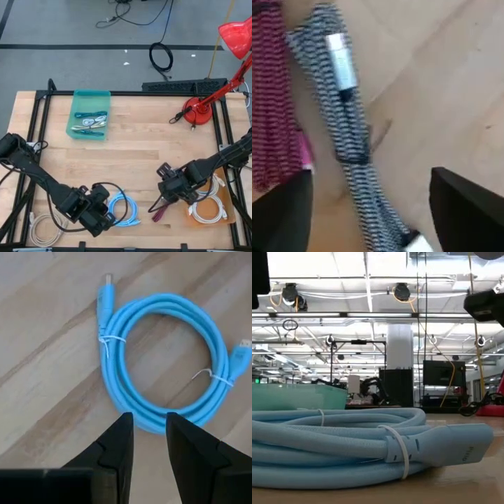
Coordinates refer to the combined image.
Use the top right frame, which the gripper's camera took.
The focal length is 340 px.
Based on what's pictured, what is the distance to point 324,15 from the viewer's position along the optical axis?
0.151 meters

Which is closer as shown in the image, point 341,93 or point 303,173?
point 303,173

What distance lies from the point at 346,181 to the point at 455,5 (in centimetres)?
10.7

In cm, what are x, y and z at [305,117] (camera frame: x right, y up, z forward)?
(-3.8, 0.5, 16.7)

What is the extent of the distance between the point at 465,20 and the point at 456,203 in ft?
0.385

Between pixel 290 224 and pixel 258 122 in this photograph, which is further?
pixel 258 122

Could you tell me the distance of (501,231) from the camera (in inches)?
2.74

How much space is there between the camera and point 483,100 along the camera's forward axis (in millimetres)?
188

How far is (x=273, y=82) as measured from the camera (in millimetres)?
149

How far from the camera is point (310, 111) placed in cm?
16.7

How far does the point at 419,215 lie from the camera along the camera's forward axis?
0.639 feet

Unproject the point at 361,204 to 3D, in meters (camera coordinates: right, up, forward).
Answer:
(-0.009, -0.041, 0.172)

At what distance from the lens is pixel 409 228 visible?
0.641ft

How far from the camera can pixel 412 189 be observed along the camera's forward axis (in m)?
0.190

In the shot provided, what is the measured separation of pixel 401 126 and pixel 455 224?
9.5 cm

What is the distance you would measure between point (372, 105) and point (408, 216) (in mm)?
69

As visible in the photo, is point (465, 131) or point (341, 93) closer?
point (341, 93)
